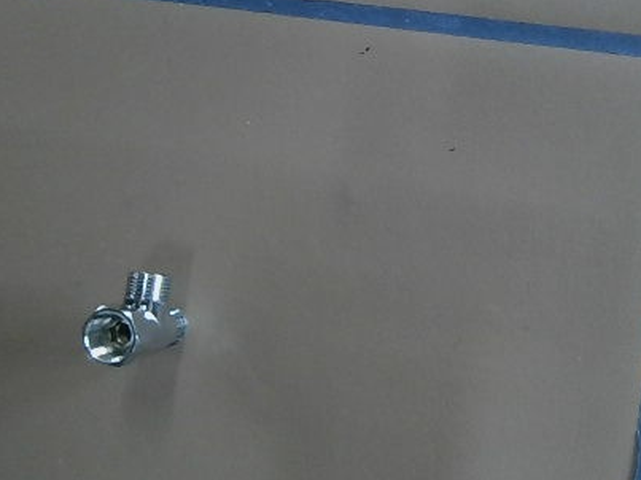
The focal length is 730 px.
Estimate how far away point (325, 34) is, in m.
0.364
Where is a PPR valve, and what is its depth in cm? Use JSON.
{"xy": [142, 326], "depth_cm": 32.1}
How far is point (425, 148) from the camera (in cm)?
35.8
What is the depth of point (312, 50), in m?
0.365
